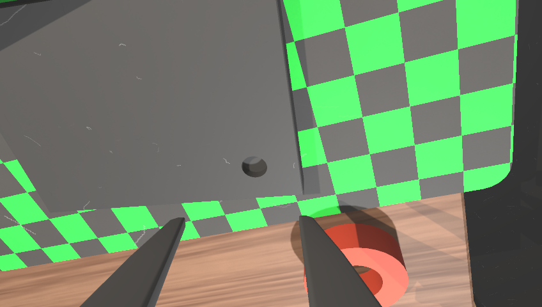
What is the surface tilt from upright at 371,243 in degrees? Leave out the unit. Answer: 0
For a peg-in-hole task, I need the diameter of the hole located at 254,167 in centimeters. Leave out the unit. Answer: 1.3
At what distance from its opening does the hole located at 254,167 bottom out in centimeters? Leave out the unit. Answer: 0.5
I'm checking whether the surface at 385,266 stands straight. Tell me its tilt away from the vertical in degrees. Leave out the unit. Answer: 90
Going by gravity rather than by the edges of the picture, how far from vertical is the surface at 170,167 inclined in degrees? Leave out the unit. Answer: 90
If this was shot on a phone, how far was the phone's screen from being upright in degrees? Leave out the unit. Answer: 56
